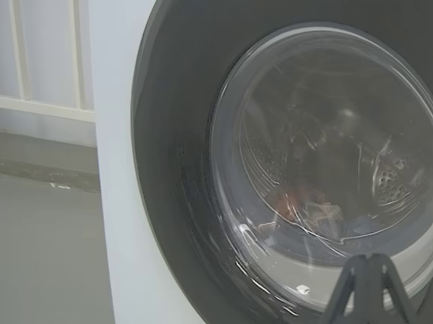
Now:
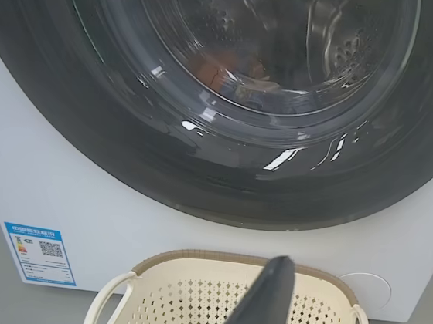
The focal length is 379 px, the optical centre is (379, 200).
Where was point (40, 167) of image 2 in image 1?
[159, 288]
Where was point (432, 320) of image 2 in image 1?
out of view
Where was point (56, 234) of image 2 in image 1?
out of view
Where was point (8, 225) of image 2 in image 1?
out of view
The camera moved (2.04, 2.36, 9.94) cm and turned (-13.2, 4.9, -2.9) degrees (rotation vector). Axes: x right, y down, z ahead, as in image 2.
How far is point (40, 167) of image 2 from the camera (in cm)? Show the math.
Match in image 1: (159, 288)
Lens distortion: too large to triangulate
Depth by eye: about 39.6 cm
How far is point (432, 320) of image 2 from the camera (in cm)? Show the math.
Match in image 1: out of view, so can't triangulate
Depth by eye: about 67.2 cm
